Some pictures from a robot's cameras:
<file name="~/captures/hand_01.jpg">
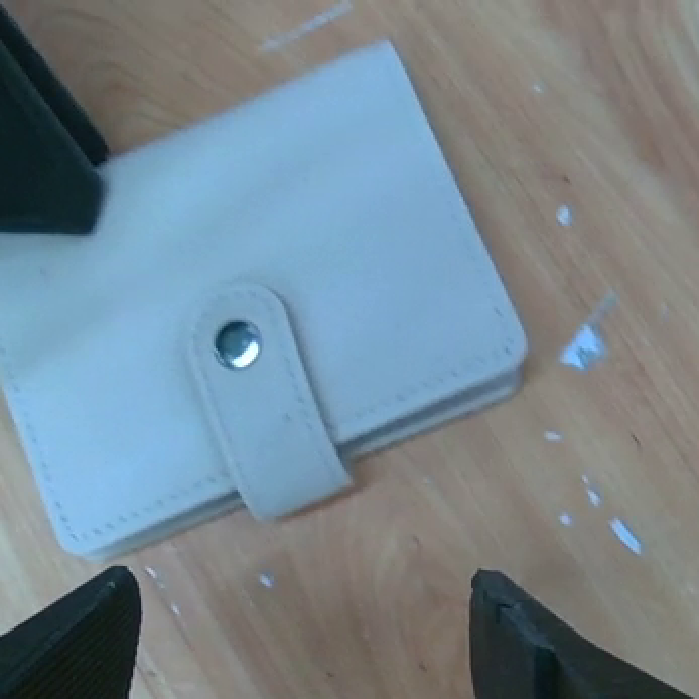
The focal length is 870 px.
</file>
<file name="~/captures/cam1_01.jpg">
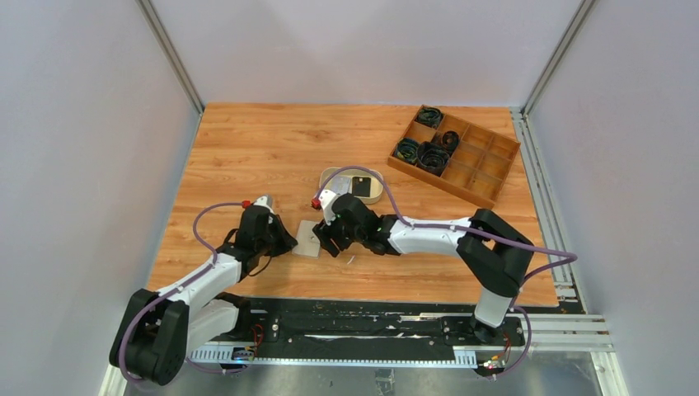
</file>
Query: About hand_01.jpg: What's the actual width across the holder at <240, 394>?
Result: Roughly 4.1 inches.
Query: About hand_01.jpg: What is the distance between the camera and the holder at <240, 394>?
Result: Roughly 6.8 inches.
